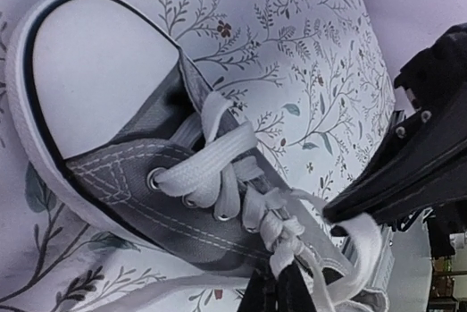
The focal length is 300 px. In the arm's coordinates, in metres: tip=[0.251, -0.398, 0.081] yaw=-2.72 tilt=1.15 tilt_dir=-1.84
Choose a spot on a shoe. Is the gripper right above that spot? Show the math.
Shoe: at (124, 130)
Where the gripper would land: (202, 261)
Gap right in the picture ≈ -0.043 m
Gap up in the picture ≈ 0.044 m
Picture right, in the arm's axes = (cos(yaw), sin(yaw)) = (cos(-2.72), sin(-2.72)) = (-0.912, -0.409)
Picture up, in the arm's axes = (-sin(yaw), cos(yaw)) = (0.409, -0.912)
Move = gap right × picture right + gap up × picture up = -0.043 × (-0.912, -0.409) + 0.044 × (0.409, -0.912) = (0.057, -0.023) m
New position = tip + move = (0.251, -0.398) + (0.057, -0.023) = (0.308, -0.421) m
Distance to move = √(0.057² + (-0.023)²) = 0.061 m
Lined up (within 0.02 m)? 0.061 ≥ 0.02, so no
